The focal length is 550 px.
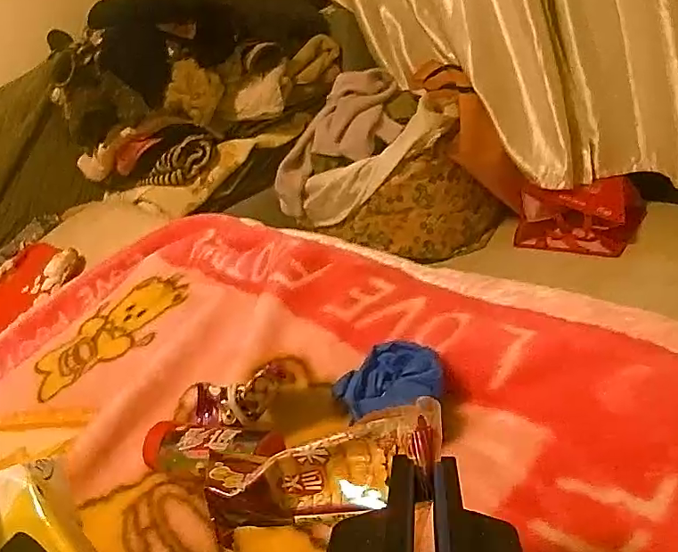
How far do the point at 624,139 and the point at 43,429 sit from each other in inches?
54.35

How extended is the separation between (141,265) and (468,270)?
0.92 meters

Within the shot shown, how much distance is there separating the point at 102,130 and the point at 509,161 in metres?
1.22

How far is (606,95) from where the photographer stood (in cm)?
122.0

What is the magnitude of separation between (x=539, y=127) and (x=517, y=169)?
14.0cm

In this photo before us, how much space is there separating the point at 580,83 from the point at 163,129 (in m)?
1.22

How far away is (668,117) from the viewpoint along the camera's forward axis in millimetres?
1123

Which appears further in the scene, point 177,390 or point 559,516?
point 177,390

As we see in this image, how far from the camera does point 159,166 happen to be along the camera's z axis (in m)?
1.64

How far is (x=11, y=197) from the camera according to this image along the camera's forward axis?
180.7cm

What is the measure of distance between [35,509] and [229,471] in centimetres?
6.1

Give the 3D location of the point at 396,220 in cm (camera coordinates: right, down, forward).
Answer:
(14.8, -14.6, 143.7)

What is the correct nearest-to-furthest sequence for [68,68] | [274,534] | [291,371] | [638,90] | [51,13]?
1. [274,534]
2. [291,371]
3. [638,90]
4. [68,68]
5. [51,13]

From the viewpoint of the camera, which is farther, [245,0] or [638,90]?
[245,0]

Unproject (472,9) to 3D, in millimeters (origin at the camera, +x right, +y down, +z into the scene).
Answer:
(318, -701, 1272)

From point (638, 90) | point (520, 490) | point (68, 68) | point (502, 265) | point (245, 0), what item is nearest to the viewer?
point (520, 490)

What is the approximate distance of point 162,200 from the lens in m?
1.59

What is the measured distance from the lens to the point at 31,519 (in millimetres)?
125

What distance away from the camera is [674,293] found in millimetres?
1034

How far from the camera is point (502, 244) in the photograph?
1467mm

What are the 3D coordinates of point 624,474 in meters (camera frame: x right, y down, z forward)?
(0.123, 0.085, 0.203)

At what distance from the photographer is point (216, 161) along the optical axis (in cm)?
166.0
